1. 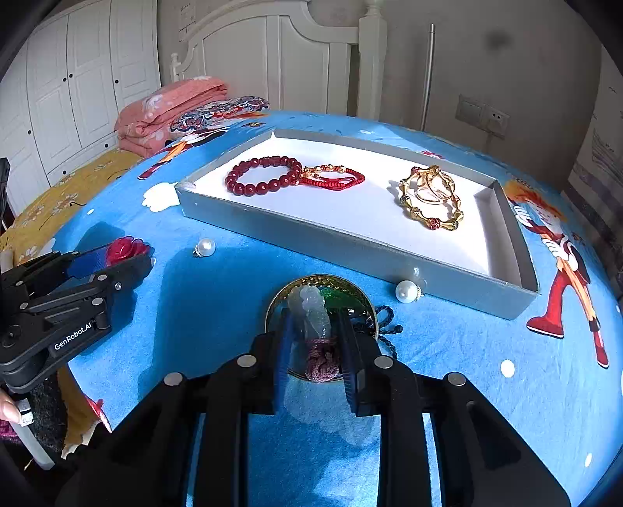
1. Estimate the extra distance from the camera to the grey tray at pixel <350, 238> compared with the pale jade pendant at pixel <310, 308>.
About 0.024 metres
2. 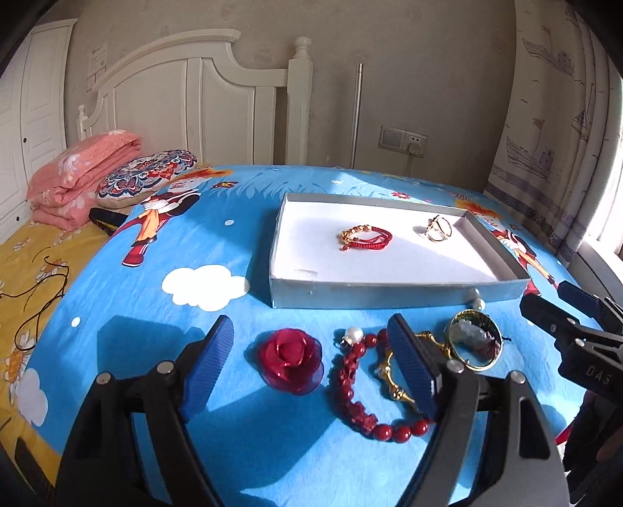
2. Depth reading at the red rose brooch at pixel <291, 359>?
About 0.139 metres
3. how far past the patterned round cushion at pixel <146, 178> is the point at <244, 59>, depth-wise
About 0.133 metres
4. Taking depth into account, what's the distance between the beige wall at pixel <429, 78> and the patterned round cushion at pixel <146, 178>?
About 0.967 metres
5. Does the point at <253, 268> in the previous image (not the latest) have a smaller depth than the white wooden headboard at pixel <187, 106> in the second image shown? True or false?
True
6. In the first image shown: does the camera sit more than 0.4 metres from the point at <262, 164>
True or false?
False
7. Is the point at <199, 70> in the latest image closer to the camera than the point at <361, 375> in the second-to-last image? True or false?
False
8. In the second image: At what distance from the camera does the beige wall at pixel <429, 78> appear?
About 0.599 metres
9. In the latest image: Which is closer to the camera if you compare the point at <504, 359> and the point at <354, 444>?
The point at <354, 444>
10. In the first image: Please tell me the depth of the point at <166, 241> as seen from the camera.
About 0.180 metres
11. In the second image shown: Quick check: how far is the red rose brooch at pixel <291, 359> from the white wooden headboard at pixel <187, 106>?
About 1.042 metres
